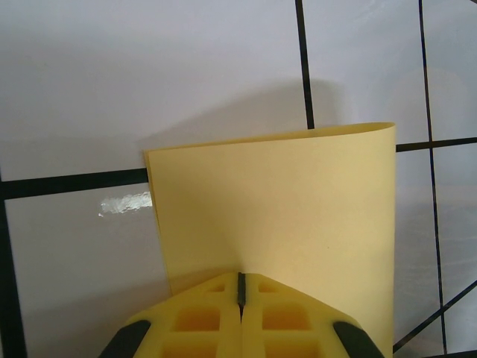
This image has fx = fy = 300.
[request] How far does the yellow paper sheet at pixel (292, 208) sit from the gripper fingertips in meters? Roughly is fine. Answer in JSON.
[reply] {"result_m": 0.03}
